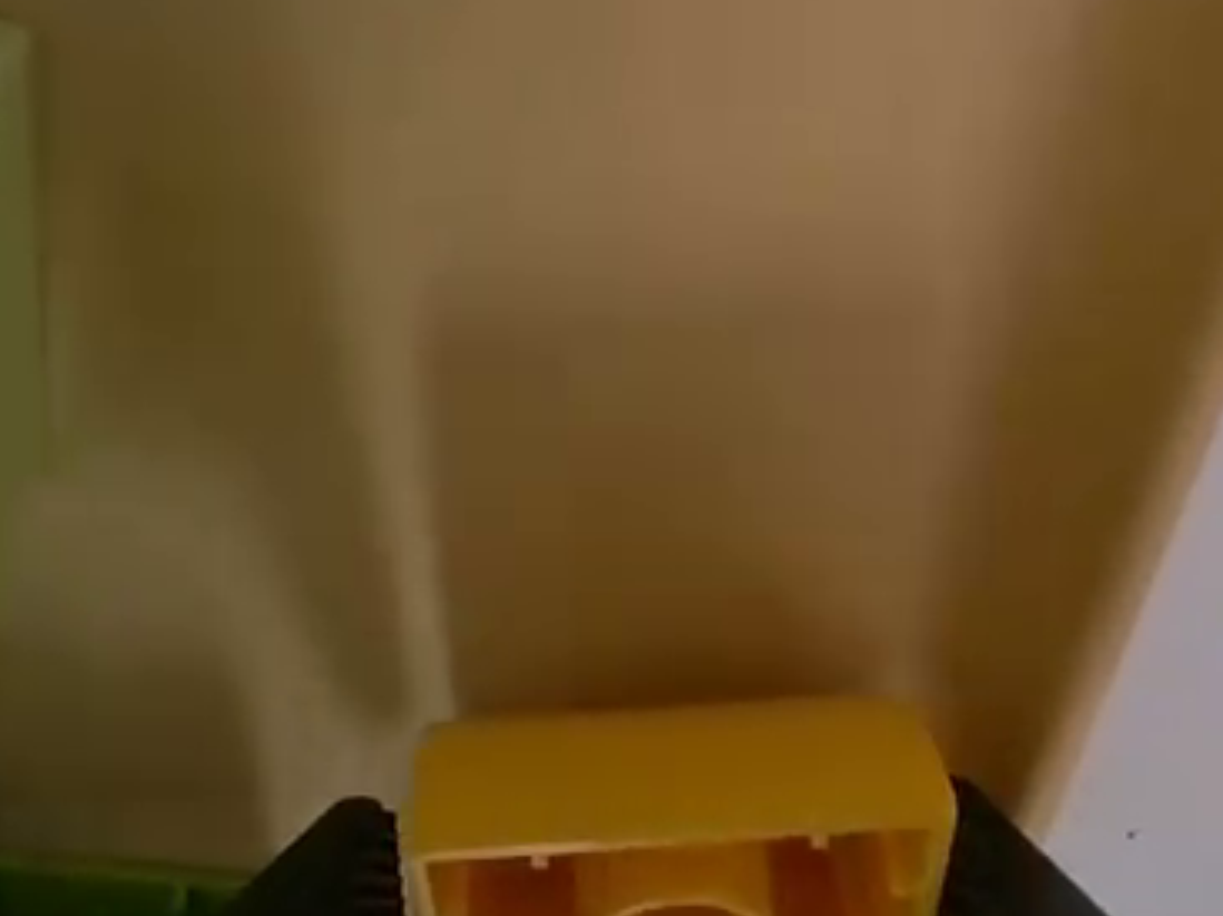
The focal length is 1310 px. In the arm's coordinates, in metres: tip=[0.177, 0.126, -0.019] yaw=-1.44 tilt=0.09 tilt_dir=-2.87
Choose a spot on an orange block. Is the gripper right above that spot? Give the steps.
Orange block: at (686, 787)
Spot straight below the gripper: (657, 860)
Offset right in the image ≈ 0.002 m
Offset up in the image ≈ 0.020 m
Image right, in the arm's axes = (cos(yaw), sin(yaw)) = (cos(-1.44), sin(-1.44)) = (0.130, -0.991)
Image up, in the arm's axes = (-sin(yaw), cos(yaw)) = (0.991, 0.130)
Move = offset right · image right + offset up · image up = 0.002 · (0.130, -0.991) + 0.020 · (0.991, 0.130) = (0.020, 0.001) m
Goal = tip + move = (0.177, 0.126) + (0.020, 0.001) = (0.197, 0.127) m
Length of the move = √(0.020² + 0.001²) = 0.02002 m
Lined up (within 0.02 m)? 0.02002 ≥ 0.02, so no
